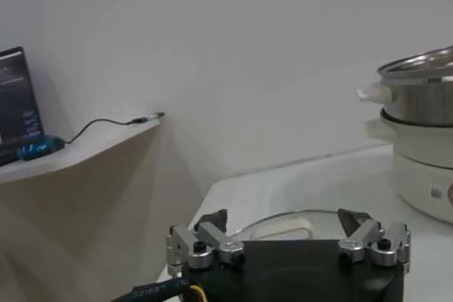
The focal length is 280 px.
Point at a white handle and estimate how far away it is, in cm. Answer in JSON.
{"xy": [376, 94], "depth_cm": 42.0}
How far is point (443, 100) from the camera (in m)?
0.325
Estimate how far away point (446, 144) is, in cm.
34.2
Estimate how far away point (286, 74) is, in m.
0.699
